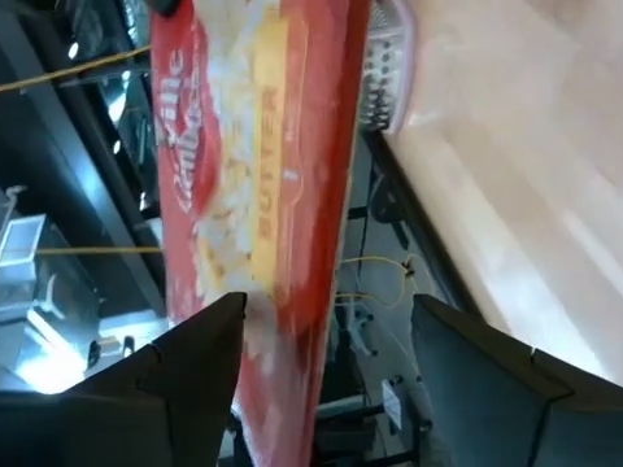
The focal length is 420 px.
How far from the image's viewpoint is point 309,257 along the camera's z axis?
9.3cm

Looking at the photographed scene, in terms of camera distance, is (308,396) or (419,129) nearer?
(308,396)

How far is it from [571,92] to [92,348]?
4.776 m

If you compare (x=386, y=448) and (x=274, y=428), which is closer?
(x=274, y=428)

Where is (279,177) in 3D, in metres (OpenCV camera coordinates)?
(-0.008, -0.013, 0.097)

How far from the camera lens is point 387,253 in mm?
3264

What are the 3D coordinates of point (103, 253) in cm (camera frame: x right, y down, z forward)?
(-212.4, 20.4, 414.7)

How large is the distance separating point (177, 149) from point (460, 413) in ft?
0.364

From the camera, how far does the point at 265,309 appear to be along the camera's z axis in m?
0.108

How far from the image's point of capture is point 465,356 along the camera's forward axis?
8.0 centimetres

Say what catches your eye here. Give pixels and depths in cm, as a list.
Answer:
- bag [256,169]: 10.4 cm

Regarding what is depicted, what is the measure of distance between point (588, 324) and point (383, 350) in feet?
12.243

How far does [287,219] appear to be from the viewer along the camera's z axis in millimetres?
97

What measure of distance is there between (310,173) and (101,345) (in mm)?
4952

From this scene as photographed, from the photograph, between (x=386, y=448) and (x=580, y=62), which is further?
(x=386, y=448)

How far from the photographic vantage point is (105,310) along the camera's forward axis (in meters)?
4.540

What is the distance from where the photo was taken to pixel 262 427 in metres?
0.116

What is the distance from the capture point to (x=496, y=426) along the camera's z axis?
0.071 metres
